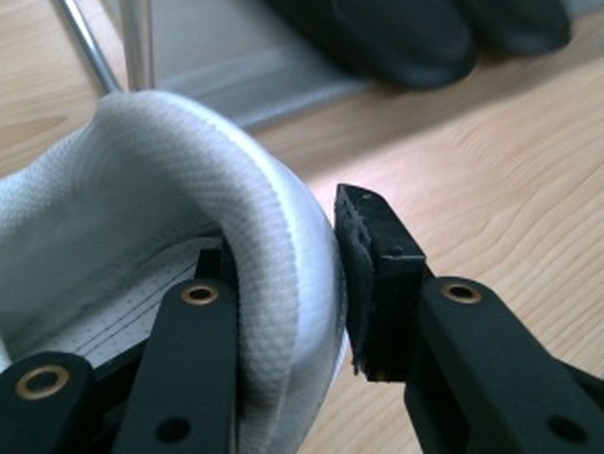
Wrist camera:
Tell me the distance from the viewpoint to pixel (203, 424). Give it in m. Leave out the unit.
0.051

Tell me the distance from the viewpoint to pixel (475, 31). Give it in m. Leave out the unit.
0.282

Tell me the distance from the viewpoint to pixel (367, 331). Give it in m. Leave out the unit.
0.082

